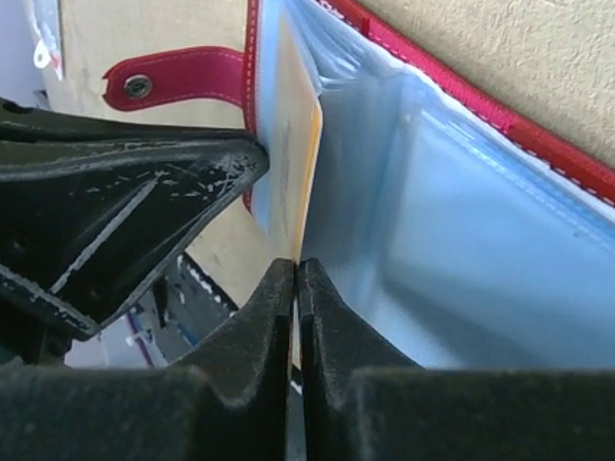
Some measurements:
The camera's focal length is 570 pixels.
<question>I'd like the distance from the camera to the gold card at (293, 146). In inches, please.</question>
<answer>6.3 inches.</answer>
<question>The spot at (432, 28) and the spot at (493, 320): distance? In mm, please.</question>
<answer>Looks like 65 millimeters.</answer>
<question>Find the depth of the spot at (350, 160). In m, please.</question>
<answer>The depth is 0.151 meters.</answer>
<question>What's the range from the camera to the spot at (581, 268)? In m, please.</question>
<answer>0.103 meters from the camera.</answer>
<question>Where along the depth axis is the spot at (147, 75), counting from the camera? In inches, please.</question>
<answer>Around 7.4 inches.</answer>
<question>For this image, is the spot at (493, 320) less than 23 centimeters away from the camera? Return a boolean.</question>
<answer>True</answer>
